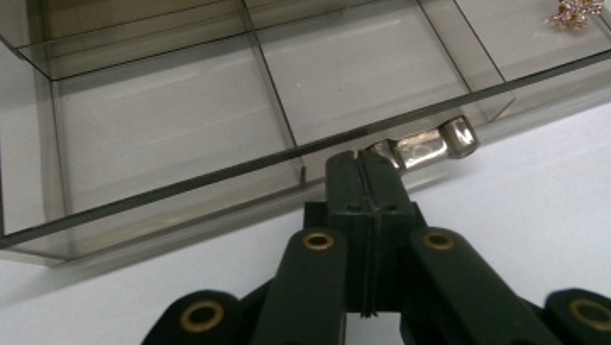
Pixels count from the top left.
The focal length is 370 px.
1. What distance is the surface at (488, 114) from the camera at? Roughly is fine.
Approximately 11cm
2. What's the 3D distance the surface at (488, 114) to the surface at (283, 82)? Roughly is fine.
Approximately 7cm
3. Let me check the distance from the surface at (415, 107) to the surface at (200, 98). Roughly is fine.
Approximately 8cm
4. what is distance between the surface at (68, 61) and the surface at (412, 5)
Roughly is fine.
Approximately 14cm
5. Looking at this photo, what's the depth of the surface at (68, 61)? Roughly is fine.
Approximately 14cm
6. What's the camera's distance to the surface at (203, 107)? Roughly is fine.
Approximately 13cm
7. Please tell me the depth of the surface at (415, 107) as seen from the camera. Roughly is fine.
Approximately 13cm
